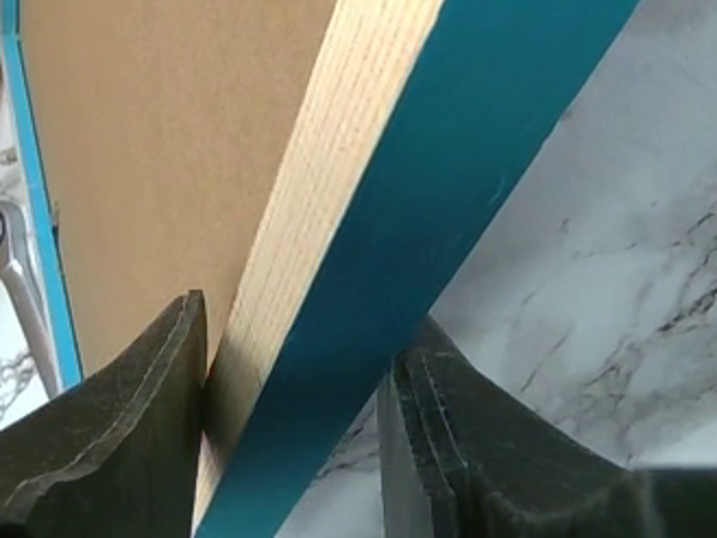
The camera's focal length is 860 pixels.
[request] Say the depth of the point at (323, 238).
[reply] 9.8 centimetres.
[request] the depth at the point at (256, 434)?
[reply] 13.1 centimetres.
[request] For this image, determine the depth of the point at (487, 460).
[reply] 8.1 centimetres.
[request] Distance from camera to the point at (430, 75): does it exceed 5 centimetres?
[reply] Yes.
